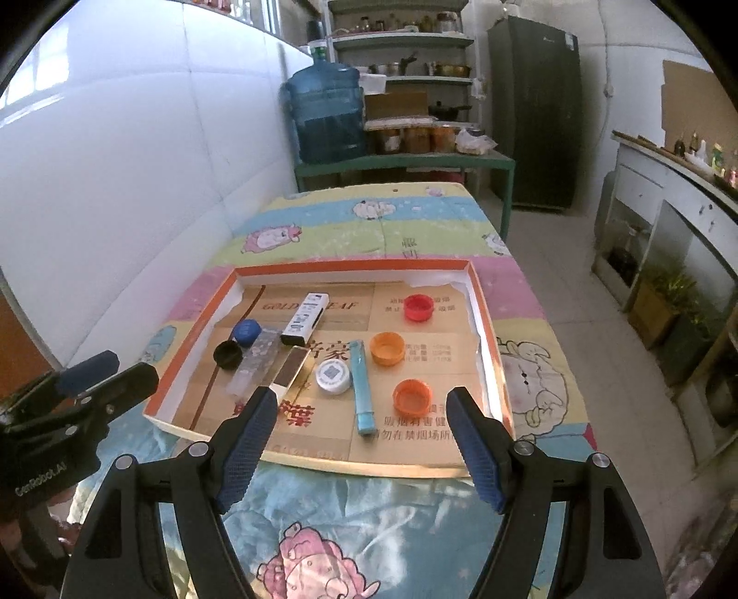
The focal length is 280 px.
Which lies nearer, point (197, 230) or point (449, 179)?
point (197, 230)

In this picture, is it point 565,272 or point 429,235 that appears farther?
point 565,272

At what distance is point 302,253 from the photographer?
1.371 feet

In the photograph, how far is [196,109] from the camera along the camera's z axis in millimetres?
363

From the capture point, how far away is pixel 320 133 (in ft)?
2.873

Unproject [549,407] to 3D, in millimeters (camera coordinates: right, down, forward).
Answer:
(155, 76, 192)

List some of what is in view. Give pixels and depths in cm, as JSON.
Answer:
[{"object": "tube", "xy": [362, 392], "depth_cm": 20.5}]

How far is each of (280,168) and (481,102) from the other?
62.30 inches

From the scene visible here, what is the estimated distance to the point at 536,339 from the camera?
0.812 feet

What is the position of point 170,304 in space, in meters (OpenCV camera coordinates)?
(-0.299, -0.017, 0.367)

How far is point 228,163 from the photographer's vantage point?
509 mm

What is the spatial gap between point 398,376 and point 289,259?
0.257m

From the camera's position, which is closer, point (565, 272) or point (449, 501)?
point (449, 501)

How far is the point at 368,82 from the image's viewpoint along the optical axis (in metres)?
0.963

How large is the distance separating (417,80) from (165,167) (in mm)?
1893

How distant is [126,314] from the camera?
27.9 centimetres

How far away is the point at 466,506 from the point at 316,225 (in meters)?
0.483

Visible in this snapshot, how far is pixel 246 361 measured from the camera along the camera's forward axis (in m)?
0.238
